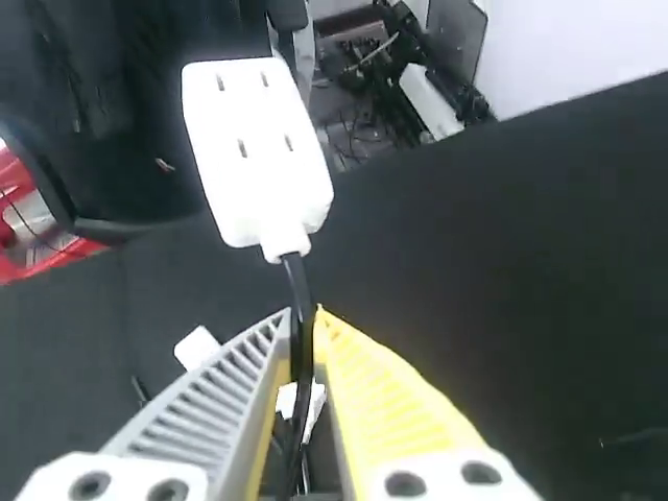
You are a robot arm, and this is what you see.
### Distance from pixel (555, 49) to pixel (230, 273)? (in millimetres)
roughly 960 millimetres

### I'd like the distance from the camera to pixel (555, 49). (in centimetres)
I'd estimate 104.2 centimetres.

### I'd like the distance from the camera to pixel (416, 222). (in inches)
Close to 17.6 inches.

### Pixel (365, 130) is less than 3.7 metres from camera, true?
yep

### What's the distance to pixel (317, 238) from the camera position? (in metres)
0.451 metres or so.

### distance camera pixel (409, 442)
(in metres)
It's 0.083 metres away.

